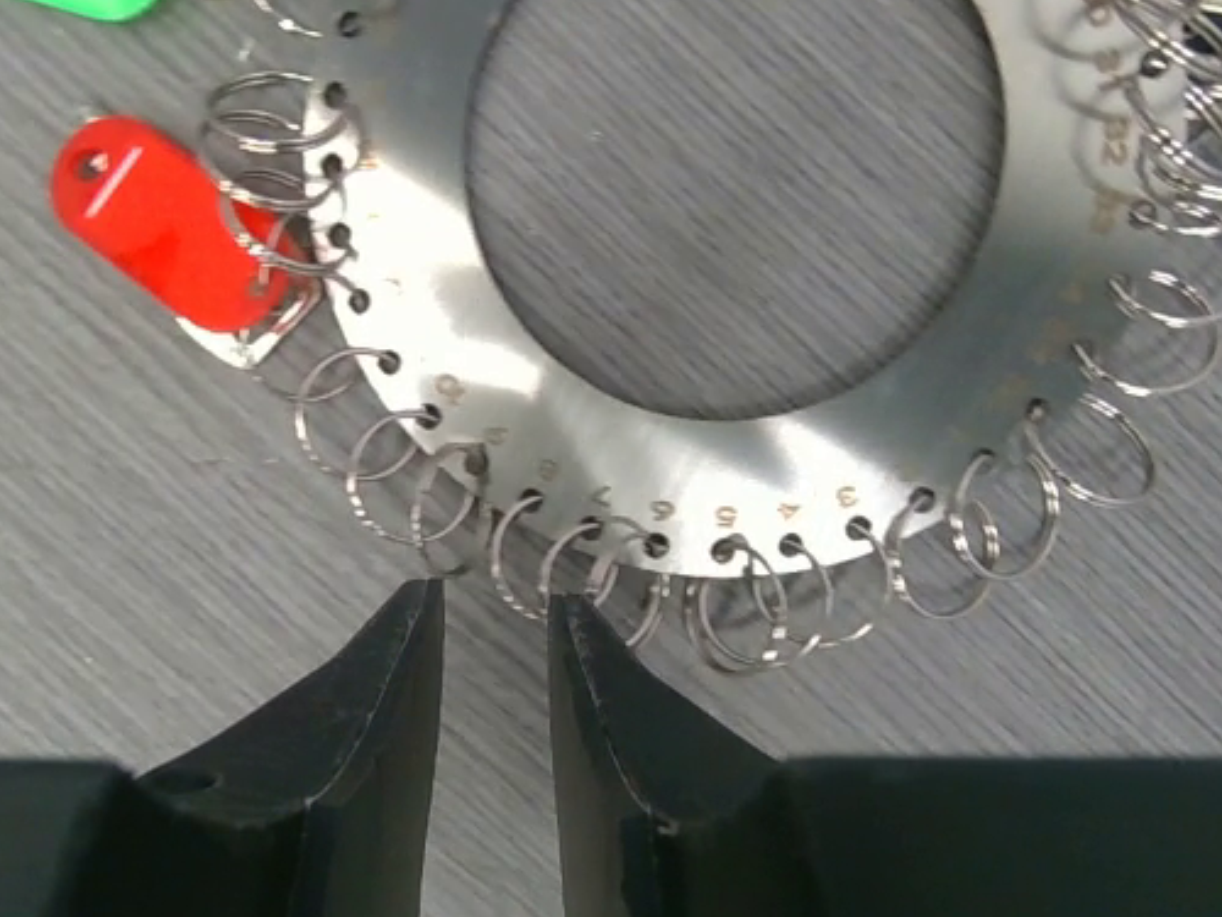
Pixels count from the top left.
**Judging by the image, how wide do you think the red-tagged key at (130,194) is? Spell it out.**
Two centimetres.

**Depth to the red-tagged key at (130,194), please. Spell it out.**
Sixteen centimetres.

